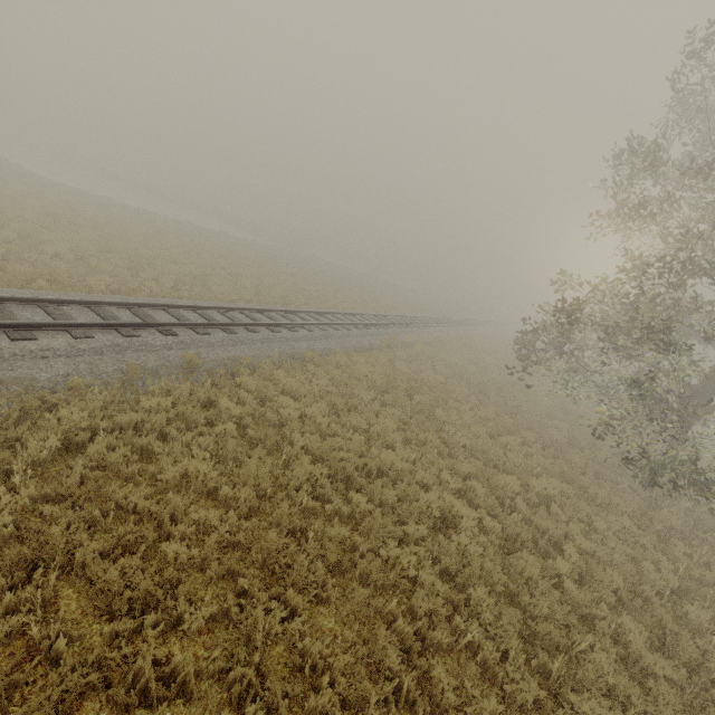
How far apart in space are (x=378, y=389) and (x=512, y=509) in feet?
19.3

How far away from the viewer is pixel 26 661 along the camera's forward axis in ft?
11.9

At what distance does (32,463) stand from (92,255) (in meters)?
14.0

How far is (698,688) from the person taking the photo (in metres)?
6.10

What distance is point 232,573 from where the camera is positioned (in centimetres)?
518

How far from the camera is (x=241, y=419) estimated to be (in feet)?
28.7

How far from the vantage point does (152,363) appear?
8812 mm

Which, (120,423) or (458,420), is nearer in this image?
(120,423)

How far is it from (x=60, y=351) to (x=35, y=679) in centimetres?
627

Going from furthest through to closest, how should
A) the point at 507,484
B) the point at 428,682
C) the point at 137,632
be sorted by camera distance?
the point at 507,484 → the point at 428,682 → the point at 137,632

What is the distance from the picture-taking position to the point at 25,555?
14.6ft

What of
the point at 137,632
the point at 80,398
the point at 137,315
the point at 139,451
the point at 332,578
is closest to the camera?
the point at 137,632

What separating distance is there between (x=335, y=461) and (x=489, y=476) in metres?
5.26

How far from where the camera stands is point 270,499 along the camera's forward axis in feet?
22.4

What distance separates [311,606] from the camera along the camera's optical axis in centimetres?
520

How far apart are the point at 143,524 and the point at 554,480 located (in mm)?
10508

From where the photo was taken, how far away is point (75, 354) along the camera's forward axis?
26.0 feet

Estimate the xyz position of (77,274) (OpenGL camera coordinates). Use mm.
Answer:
(-10256, 3050, -13102)

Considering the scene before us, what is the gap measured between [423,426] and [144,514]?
7799 mm

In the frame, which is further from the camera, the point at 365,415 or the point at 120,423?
the point at 365,415

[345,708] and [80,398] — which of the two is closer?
[345,708]

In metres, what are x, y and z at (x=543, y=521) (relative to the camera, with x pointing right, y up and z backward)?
(4.41, -3.88, -8.47)
